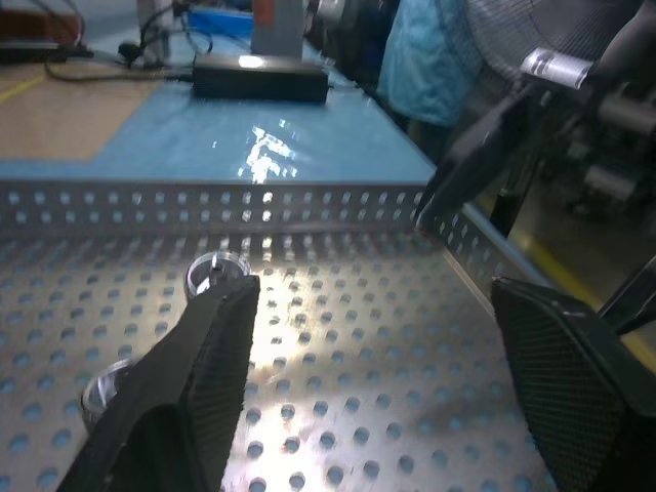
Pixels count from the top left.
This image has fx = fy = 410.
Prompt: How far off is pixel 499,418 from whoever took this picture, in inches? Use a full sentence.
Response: From the lens, pixel 499,418 is about 7.0 inches away.

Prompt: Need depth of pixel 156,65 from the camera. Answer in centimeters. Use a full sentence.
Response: Relative to the camera, pixel 156,65 sits at a depth of 75.9 centimeters.

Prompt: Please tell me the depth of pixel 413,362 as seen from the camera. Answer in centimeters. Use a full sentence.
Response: Looking through the camera, pixel 413,362 is about 20.1 centimeters away.

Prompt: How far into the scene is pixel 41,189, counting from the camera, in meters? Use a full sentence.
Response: The estimated depth of pixel 41,189 from the camera is 0.268 meters.

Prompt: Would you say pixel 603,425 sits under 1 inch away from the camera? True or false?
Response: False

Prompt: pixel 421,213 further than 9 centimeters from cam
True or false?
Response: True

